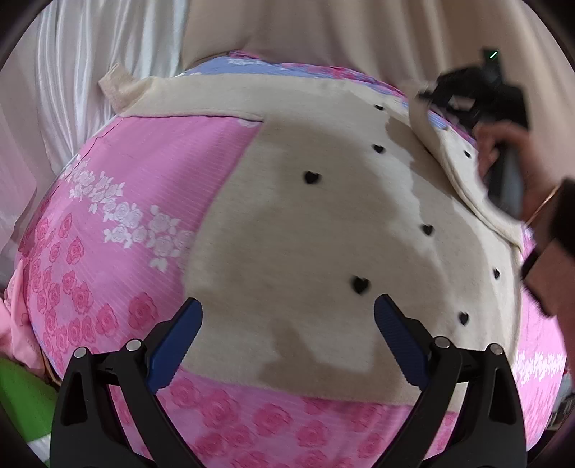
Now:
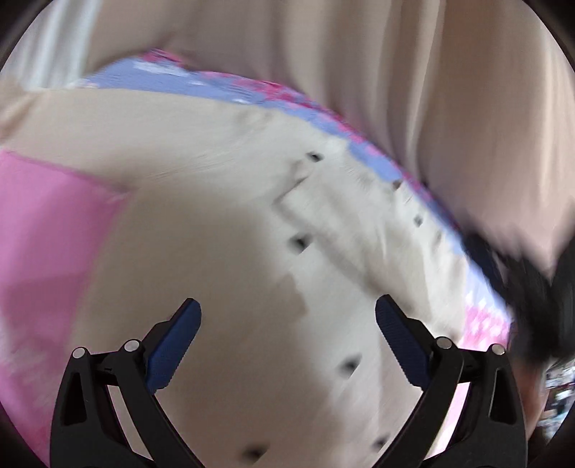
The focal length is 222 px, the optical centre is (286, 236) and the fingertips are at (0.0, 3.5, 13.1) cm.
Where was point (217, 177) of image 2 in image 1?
[320, 115]
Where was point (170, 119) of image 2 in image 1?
[275, 87]
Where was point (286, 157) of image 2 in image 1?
[361, 107]
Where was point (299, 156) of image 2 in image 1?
[370, 107]
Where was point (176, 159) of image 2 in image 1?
[286, 105]
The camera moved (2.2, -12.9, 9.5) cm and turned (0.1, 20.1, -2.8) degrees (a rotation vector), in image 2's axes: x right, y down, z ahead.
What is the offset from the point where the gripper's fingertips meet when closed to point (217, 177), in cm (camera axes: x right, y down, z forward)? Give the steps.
Same point in image 1: (320, 115)
Lens distortion: too large to triangulate
Depth by eye ~ 21.4 cm
Right of the camera ~ -7.1 cm
Down from the camera ~ -6.0 cm
Offset = (right, down, depth) - fingertips = (-7.1, -6.0, 21.4) - (0.0, 3.5, 13.1) = (-7.1, -9.5, 8.3) cm
Is that point where the fingertips would close? no
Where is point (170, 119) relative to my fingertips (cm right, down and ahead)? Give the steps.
Same point in image 1: (275, 87)
Lens distortion: too large to triangulate
Depth by eye ~ 21.7 cm
Right of the camera ~ -14.2 cm
Down from the camera ~ -14.3 cm
Offset = (right, down, depth) - fingertips = (-14.2, -14.3, 21.7) - (0.0, 3.5, 13.1) = (-14.2, -17.8, 8.6) cm
Is that point where the fingertips would close? no
